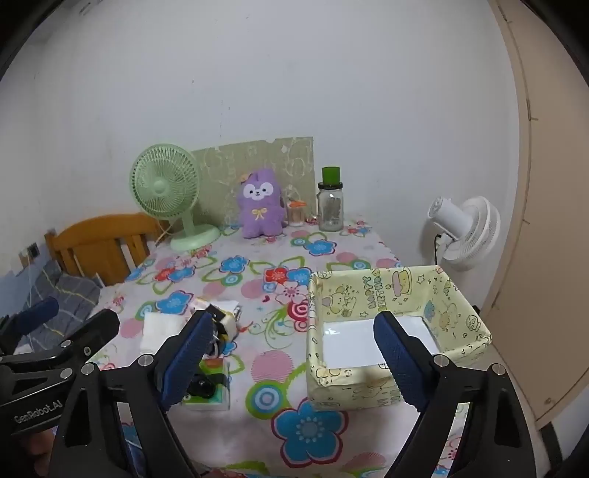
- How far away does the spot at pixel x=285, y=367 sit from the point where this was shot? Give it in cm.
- From the viewpoint of this photo, the spot at pixel x=285, y=367 is 27.6 centimetres away.
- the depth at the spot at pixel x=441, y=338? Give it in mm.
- From the viewpoint of this photo, the spot at pixel x=441, y=338 is 246 millimetres away.
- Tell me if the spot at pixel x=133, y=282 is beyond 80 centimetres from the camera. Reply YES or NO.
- NO
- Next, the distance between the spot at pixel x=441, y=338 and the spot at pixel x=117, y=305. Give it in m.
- The estimated distance from the spot at pixel x=117, y=305 to the spot at pixel x=441, y=338 is 0.629 metres.
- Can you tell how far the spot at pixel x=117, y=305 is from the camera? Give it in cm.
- In camera coordinates, the spot at pixel x=117, y=305 has a depth of 40.0 centimetres.
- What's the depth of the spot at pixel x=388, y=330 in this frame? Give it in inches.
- The spot at pixel x=388, y=330 lies at roughly 3.6 inches from the camera.
